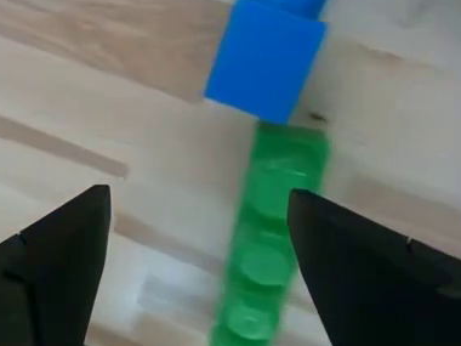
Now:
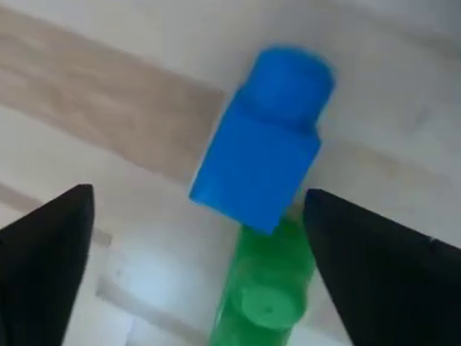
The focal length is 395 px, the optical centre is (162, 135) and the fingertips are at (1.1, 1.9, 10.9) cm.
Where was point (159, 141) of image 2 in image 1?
[173, 61]
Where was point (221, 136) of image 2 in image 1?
[232, 32]
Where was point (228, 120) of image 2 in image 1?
[238, 17]
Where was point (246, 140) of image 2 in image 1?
[256, 31]
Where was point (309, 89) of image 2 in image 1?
out of view
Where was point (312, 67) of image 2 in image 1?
out of view
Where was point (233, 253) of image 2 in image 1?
[248, 157]
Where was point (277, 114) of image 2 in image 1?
[284, 5]
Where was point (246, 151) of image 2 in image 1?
[256, 43]
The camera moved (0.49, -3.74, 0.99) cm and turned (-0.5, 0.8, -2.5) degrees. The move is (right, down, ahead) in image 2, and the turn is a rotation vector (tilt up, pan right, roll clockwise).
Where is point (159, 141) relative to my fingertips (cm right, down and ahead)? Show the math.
Same point in image 1: (173, 61)
Lens distortion: small
Corrected for the turn = (173, 61) rotated by (0.5, -0.8, 2.5) degrees = (171, 58)
Shift in y = 58 - 141 = -83 px
Pixels from centre = 58 - 135 = -77 px
Depth = (focal length * move down - pixels from centre * move ahead) / shift = (395 * (-3.74) - (-77) * 0.99) / (-83) = (-1477.3 - (-76.23)) / (-83) = -1401.07 / (-83) = 16.9 cm
Right of the camera = (x - centre x) * depth / focal length = (159 - 162) * 16.9 / 395 = -0.1 cm
Down from the camera = (y - centre y) * depth / focal length = (141 - 135) * 16.9 / 395 = 0.3 cm
Offset = (right, down, depth) - fingertips = (-0.1, 0.3, 16.9) - (1.1, 1.9, 10.9) = (-1.2, -1.6, 6.0) cm
If I closed now, would that point be between the fingertips? no
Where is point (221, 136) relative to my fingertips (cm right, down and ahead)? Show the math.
Same point in image 1: (232, 32)
Lens distortion: small
Corrected for the turn = (232, 32) rotated by (0.5, -0.8, 2.5) degrees = (231, 32)
Shift in y = 32 - 136 = -104 px
Pixels from centre = 32 - 135 = -103 px
Depth = (focal length * move down - pixels from centre * move ahead) / shift = (395 * (-3.74) - (-103) * 0.99) / (-104) = (-1477.3 - (-101.97)) / (-104) = -1375.33 / (-104) = 13.2 cm
Right of the camera = (x - centre x) * depth / focal length = (221 - 162) * 13.2 / 395 = 2.0 cm
Down from the camera = (y - centre y) * depth / focal length = (136 - 135) * 13.2 / 395 = 0.0 cm
Offset = (right, down, depth) - fingertips = (2.0, 0.0, 13.2) - (1.1, 1.9, 10.9) = (0.9, -1.9, 2.3) cm
If I closed now, would that point be between the fingertips? no
